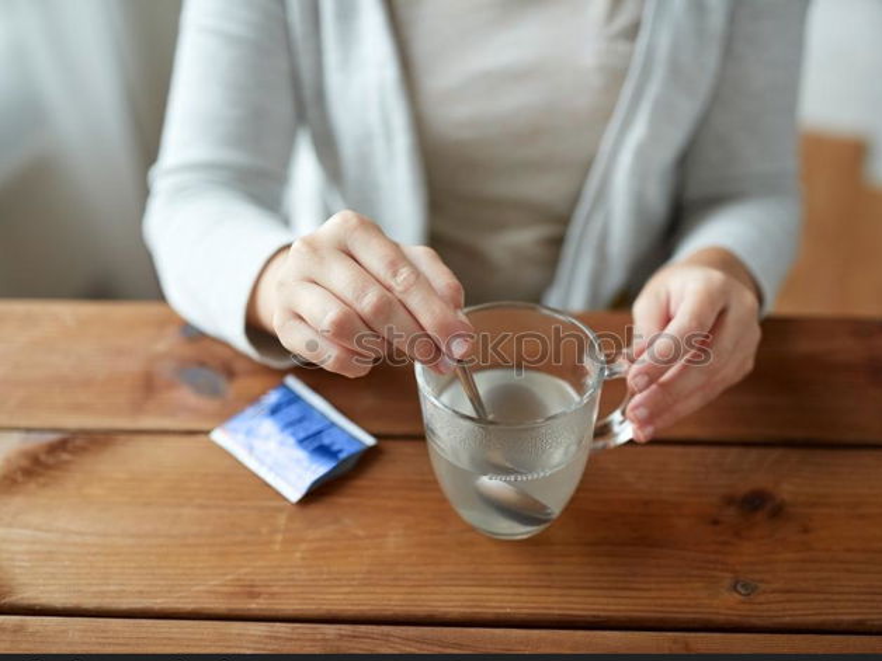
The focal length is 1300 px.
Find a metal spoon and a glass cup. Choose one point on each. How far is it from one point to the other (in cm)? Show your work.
Metal spoon: at (495, 486), depth ≈ 58.6 cm
Glass cup: at (521, 417), depth ≈ 61.3 cm
Offset across the image ≈ 3.2 cm
Depth offset = 61.3 - 58.6 = 2.7 cm
Total distance = sqrt(offset across the image^2 + depth offset^2) = sqrt(3.2^2 + 2.7^2) = 4.2 cm
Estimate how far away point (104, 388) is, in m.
0.69
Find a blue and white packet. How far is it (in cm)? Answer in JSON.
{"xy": [294, 439], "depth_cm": 65.3}
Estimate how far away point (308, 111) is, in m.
0.82
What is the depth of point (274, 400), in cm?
68.0
